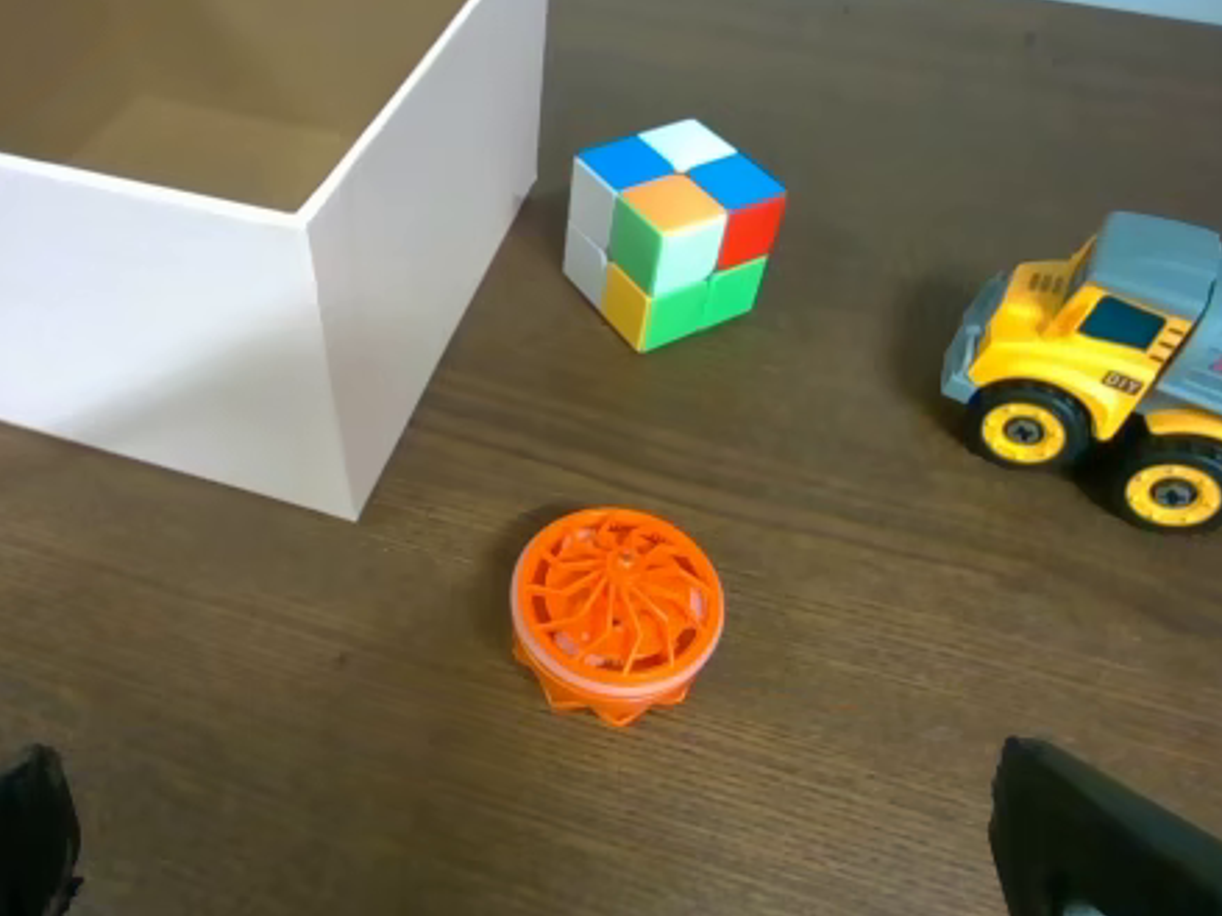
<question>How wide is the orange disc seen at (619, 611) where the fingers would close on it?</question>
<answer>About 5.1 centimetres, judging by the image.</answer>
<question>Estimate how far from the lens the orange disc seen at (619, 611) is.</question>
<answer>Maybe 21.8 centimetres.</answer>
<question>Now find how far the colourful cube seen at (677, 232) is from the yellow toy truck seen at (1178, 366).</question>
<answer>14.0 centimetres</answer>
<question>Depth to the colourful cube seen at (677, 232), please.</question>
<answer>Close to 27.2 centimetres.</answer>
